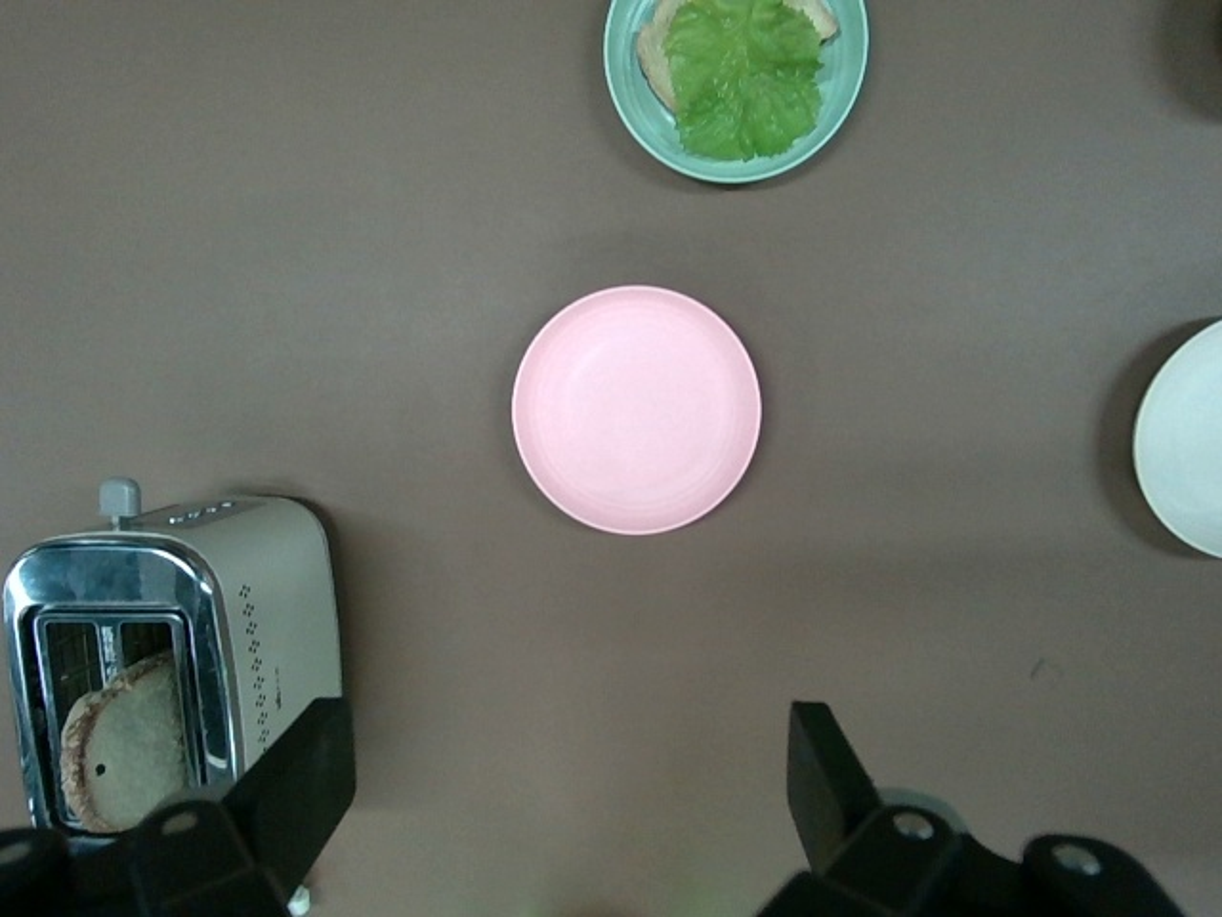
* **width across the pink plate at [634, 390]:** 20.1 cm
